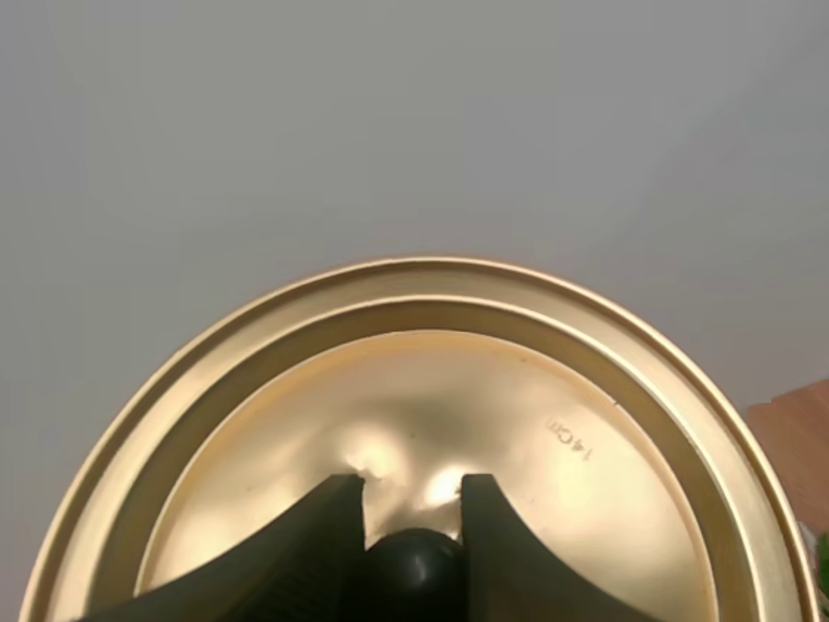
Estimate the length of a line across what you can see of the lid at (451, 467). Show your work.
Real size ~ 15.2 cm
Endpoints: (107, 432), (785, 501)
Size in the image = sqrt((785 - 107)**2 + (501 - 432)**2) = 682 px
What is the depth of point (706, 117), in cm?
32.9
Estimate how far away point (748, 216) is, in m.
0.389
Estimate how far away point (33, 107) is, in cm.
22.9
